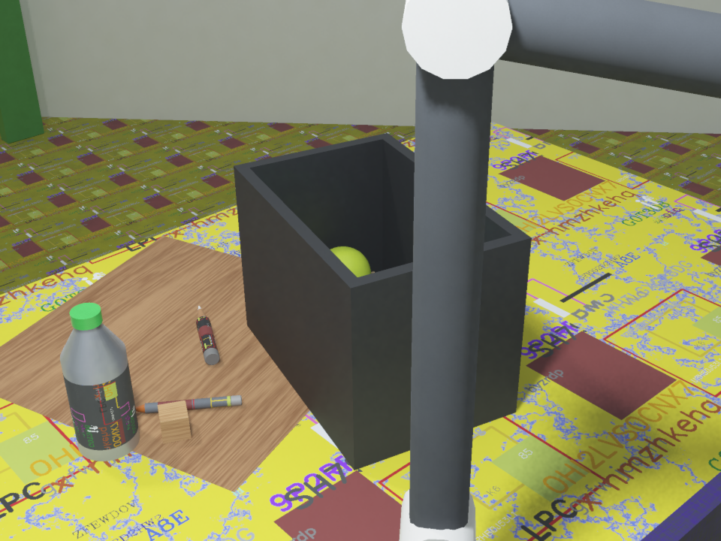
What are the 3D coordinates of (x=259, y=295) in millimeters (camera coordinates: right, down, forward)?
(-119, 30, 1157)

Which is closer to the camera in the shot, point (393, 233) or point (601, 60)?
point (601, 60)

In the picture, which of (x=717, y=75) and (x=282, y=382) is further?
(x=282, y=382)

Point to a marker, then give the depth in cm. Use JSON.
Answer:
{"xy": [206, 338], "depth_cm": 118.2}

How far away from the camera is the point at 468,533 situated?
2.471 ft

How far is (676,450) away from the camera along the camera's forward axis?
1028 mm

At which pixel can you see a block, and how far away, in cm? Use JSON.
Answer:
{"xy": [174, 421], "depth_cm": 103.5}

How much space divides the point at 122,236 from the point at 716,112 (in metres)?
2.378

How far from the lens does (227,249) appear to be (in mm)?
1405

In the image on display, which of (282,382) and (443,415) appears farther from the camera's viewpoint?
(282,382)

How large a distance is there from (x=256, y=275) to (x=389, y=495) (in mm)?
315

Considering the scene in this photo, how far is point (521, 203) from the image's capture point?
151.8 cm

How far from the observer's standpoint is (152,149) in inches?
154.17

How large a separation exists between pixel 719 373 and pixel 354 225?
46.8cm

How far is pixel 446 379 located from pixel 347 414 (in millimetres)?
331

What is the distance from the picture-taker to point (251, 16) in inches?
154.31

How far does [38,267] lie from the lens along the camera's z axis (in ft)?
10.286

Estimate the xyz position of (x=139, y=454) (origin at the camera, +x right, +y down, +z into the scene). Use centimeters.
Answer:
(-23.2, 19.3, 103.3)

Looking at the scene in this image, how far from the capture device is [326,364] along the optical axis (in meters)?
1.004
